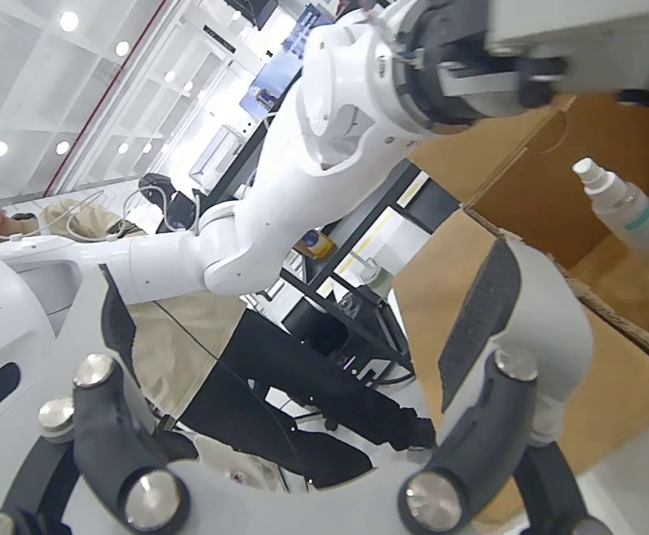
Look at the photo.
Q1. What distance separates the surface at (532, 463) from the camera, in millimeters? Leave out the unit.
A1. 80

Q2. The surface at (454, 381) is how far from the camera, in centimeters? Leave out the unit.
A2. 9

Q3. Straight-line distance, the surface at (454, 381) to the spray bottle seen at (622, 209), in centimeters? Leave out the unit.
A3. 35

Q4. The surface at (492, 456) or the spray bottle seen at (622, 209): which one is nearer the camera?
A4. surface at (492, 456)

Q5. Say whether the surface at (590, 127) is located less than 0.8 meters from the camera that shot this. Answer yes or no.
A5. Yes

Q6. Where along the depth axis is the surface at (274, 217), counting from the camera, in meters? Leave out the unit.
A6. 0.35

